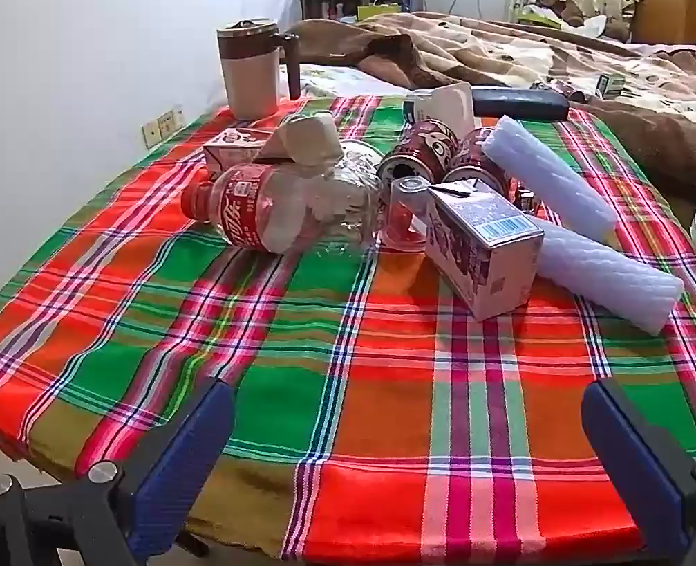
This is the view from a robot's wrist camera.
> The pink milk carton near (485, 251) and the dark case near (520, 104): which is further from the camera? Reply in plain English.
It would be the dark case.
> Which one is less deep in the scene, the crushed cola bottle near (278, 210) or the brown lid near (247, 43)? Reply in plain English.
The crushed cola bottle, by the look of it.
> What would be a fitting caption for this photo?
A robot gripper faces a cluttered table of empty bottles, cans and cartons.
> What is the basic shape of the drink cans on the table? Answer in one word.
Cylindrical
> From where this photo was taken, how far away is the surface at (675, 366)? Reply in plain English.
17.7 cm.
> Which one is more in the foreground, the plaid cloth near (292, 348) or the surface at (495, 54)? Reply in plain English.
The plaid cloth near (292, 348) is closer to the camera.
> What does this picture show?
Two gripper fingers reach toward a table with a bright plaid cloth, holding a plastic bottle, cans, small cartons, pale twisted-textured rolls and a lidded jug, with a bed behind it.
